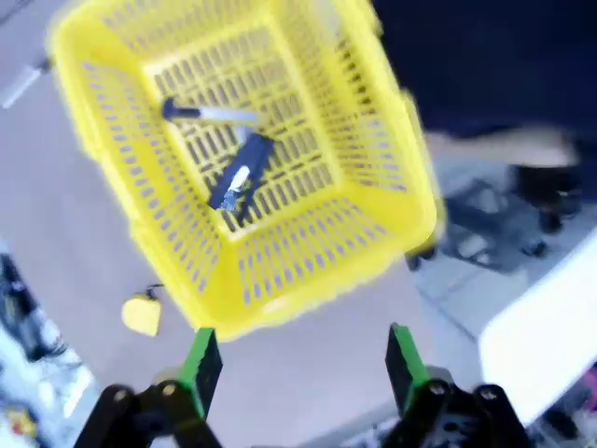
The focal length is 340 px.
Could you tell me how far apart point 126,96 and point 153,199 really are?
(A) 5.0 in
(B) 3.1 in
A
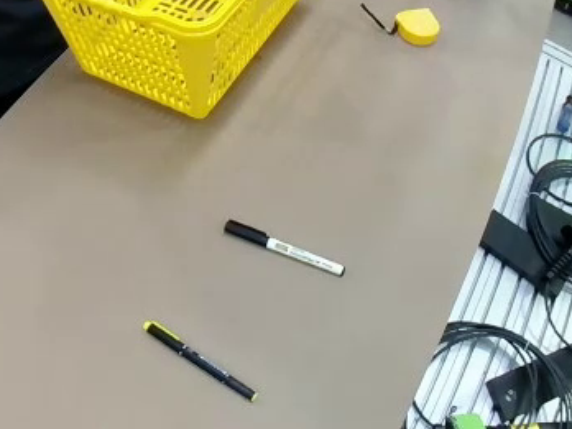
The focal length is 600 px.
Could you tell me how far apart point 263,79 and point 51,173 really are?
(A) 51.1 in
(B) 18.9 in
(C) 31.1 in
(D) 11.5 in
D
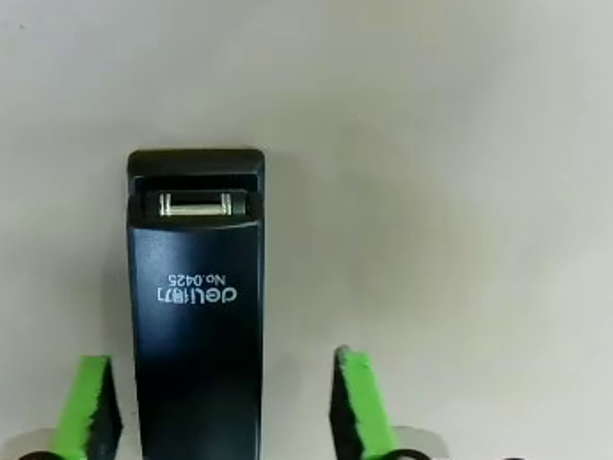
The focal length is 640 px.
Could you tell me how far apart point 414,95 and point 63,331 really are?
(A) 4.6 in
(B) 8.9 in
A
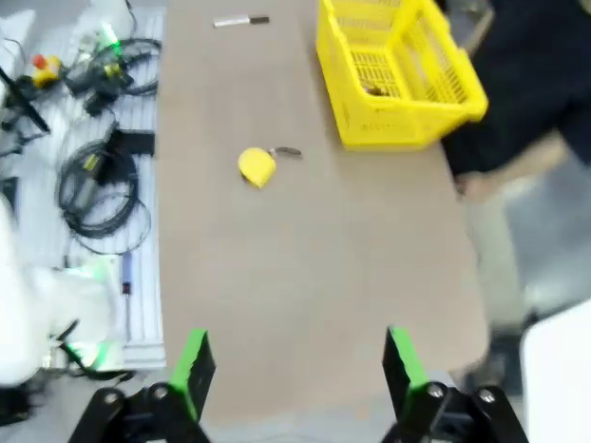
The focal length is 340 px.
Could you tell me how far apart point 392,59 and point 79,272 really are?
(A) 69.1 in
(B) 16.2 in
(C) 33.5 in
C
